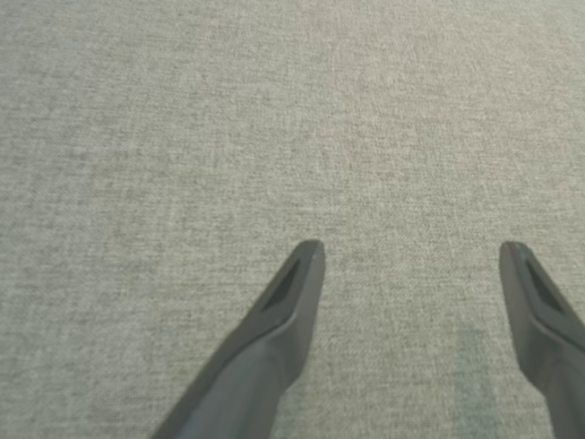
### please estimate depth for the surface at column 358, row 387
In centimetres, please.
It's 10.8 centimetres away.

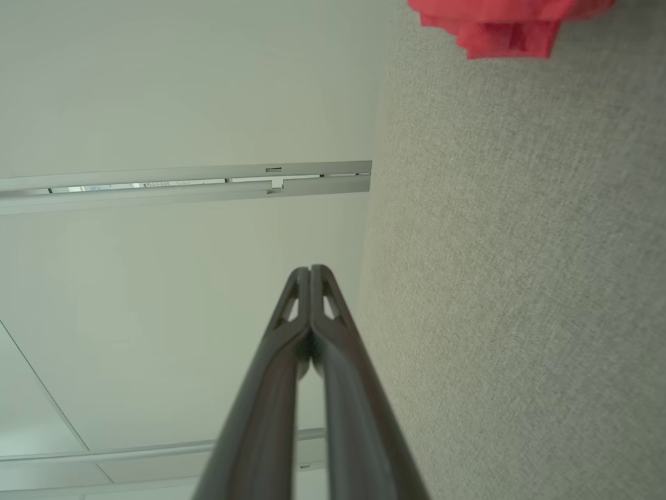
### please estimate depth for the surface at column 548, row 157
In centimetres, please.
It's 16.2 centimetres away.

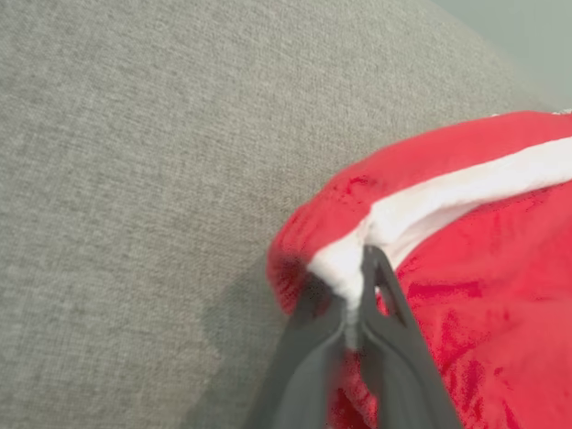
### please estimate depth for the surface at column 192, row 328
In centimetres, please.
It's 11.7 centimetres away.

